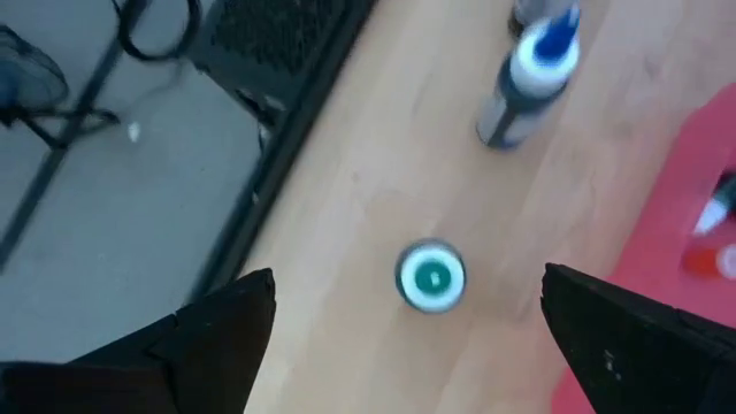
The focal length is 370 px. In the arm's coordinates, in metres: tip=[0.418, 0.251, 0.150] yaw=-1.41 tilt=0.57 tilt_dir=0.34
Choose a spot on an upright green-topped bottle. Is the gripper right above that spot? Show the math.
Upright green-topped bottle: pixel (431, 277)
Where the gripper would land: (408, 280)
Error right in the image ~ 0.009 m
Error up in the image ~ 0.002 m
Image right, in the arm's axes = (cos(yaw), sin(yaw)) = (cos(-1.41), sin(-1.41)) = (0.160, -0.987)
Image up, in the arm's axes = (-sin(yaw), cos(yaw)) = (0.987, 0.160)
Move = error right * image right + error up * image up = 0.009 * (0.160, -0.987) + 0.002 * (0.987, 0.160) = (0.003, -0.009) m
Target = tip + move = (0.418, 0.251) + (0.003, -0.009) = (0.421, 0.242) m
Distance to move = sqrt(0.003**2 + (-0.009)**2) = 0.009 m
Lined up (within 0.02 m)? 0.009 < 0.02, so yes
